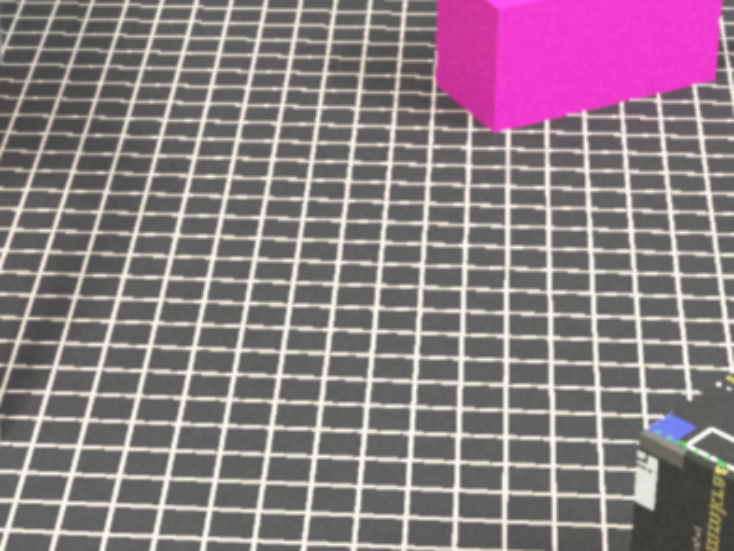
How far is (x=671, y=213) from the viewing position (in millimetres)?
606

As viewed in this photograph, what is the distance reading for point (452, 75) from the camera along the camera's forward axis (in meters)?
0.654

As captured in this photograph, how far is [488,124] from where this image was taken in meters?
0.642

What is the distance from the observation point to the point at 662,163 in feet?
2.060

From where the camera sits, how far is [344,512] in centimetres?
50.1

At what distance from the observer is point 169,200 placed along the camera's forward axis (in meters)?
0.609
